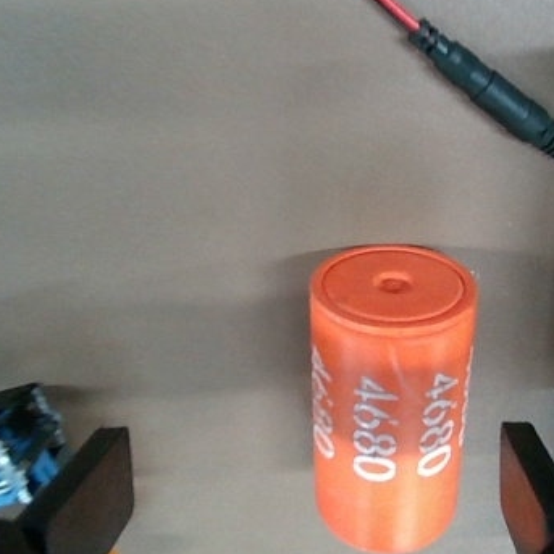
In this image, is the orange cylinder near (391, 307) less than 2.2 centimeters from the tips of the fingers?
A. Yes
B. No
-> B. No
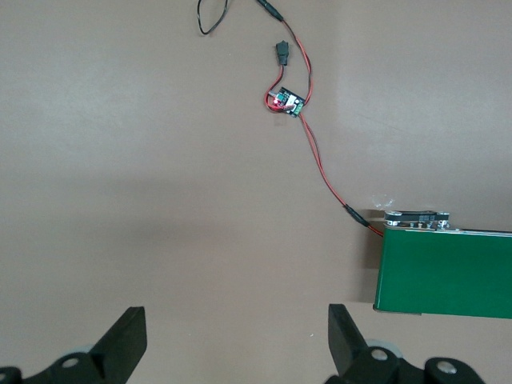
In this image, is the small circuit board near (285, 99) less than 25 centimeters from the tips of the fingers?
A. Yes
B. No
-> B. No
